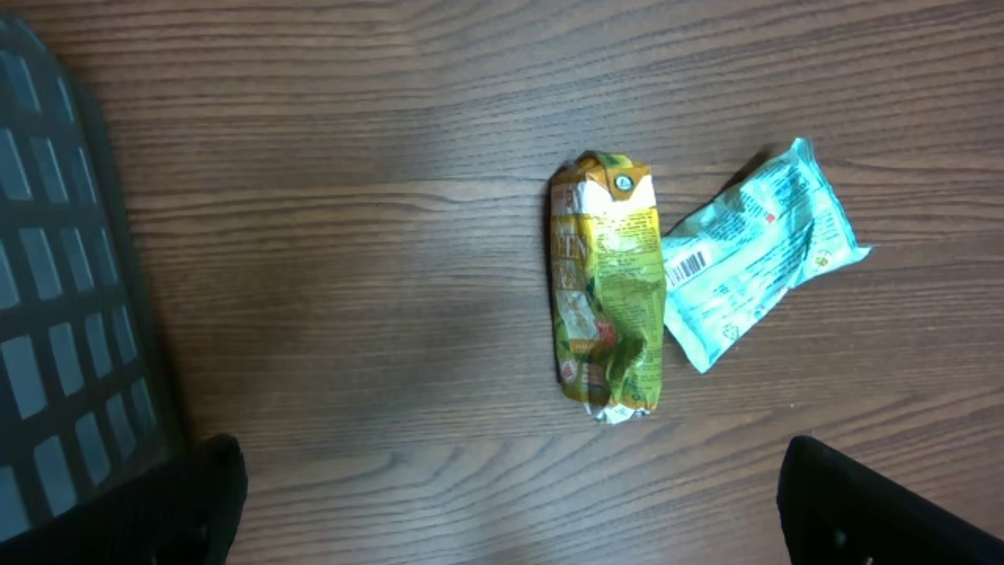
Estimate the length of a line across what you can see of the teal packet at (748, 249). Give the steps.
Physical size ≈ 7.1 cm
Endpoints: (712, 199), (782, 296)
Size in pixels = √((782 - 712)² + (296 - 199)²) = 120 px
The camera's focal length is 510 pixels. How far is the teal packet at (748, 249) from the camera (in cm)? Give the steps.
Distance = focal length · physical size / size in pixels = 510 · 7.1 / 120 = 30.2 cm
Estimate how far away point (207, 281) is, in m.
0.28
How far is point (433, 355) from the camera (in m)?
0.30
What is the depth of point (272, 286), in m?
0.29
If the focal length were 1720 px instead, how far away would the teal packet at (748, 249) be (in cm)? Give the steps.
Distance = focal length · physical size / size in pixels = 1720 · 7.1 / 120 = 101.8 cm
